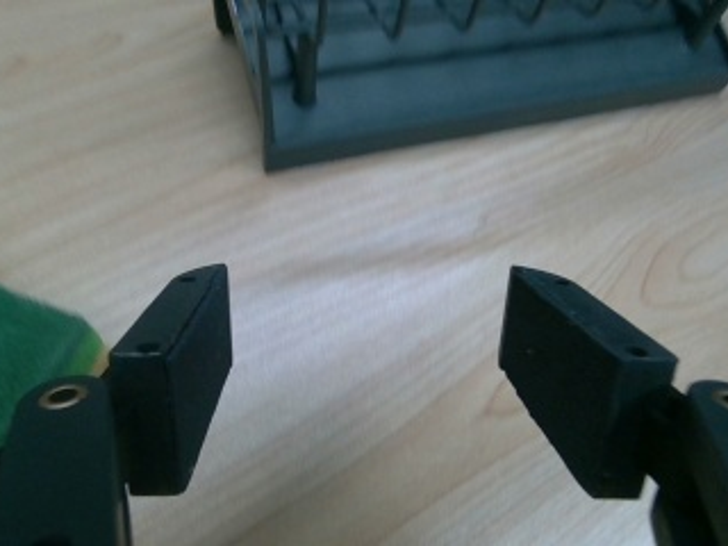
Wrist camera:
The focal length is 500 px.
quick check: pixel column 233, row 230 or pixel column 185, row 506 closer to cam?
pixel column 185, row 506
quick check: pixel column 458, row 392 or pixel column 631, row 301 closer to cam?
pixel column 458, row 392
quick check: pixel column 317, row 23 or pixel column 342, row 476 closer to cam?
pixel column 342, row 476
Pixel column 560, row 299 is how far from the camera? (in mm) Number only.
89
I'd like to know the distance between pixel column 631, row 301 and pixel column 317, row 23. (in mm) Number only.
149
